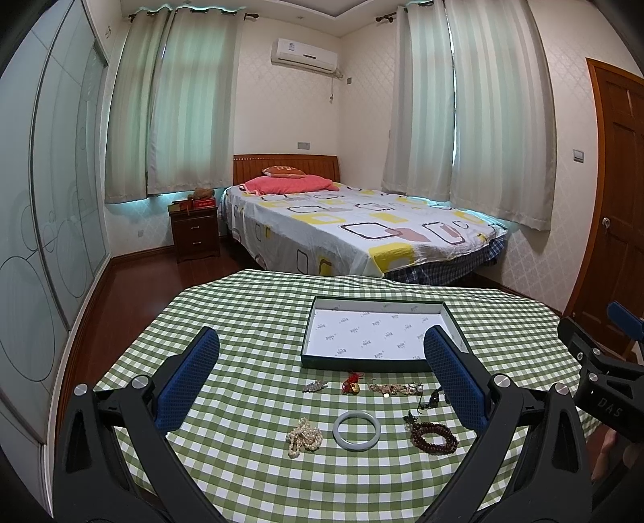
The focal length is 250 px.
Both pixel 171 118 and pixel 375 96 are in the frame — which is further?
pixel 375 96

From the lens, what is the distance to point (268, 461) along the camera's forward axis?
0.791ft

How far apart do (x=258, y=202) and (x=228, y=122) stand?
1.150 meters

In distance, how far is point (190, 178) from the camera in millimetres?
2115

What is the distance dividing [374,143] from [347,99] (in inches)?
31.92

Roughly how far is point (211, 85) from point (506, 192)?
2.795 m

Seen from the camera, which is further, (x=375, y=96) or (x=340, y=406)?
(x=375, y=96)

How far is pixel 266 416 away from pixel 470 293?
69.0 centimetres

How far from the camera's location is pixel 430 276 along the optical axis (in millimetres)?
1026

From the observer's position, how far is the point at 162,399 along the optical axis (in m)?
0.060

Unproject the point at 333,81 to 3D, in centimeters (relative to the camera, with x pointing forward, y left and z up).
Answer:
(264.4, -14.0, 234.4)

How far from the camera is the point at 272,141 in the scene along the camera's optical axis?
257.4cm

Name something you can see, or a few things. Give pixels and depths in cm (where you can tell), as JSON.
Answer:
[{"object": "white bangle", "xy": [356, 431]}, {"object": "checked tablecloth", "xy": [250, 306], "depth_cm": 60.5}, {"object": "shallow box", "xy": [378, 334], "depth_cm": 51.3}]

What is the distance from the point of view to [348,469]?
0.235 metres

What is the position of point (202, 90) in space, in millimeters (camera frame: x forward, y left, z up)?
(1835, 1193, 1690)

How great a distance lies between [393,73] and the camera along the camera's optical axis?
79.24 inches

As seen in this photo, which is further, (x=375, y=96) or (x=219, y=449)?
(x=375, y=96)

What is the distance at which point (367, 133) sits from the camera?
8.380 ft
